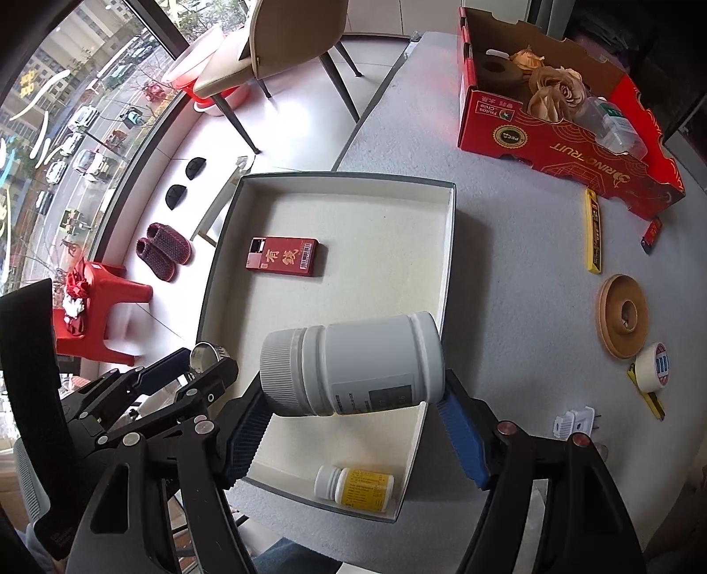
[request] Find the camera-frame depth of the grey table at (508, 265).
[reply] Around 21.9 centimetres.
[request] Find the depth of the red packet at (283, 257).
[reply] Around 23.7 centimetres.
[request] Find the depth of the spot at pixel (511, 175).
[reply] Around 22.9 centimetres.
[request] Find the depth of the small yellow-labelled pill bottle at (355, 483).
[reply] Around 18.3 centimetres.
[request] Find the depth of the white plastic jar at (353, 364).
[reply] Around 9.5 centimetres.
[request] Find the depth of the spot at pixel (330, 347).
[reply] Around 9.8 centimetres.
